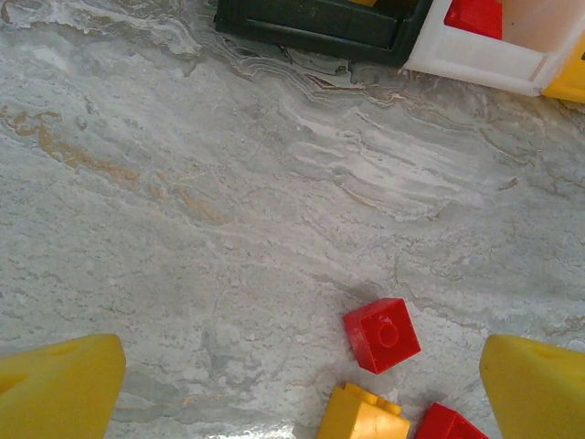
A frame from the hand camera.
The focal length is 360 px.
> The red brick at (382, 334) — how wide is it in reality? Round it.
4 cm
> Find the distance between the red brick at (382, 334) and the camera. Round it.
20 cm
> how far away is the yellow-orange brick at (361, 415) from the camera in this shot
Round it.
18 cm
